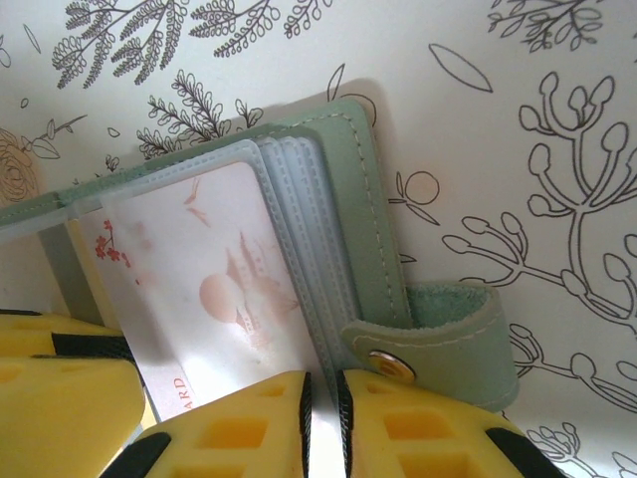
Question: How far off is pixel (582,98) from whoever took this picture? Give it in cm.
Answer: about 6.5 cm

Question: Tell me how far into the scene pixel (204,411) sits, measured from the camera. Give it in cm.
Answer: about 7.0 cm

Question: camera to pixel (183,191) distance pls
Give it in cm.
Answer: about 8.4 cm

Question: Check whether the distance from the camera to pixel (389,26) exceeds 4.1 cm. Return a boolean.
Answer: true

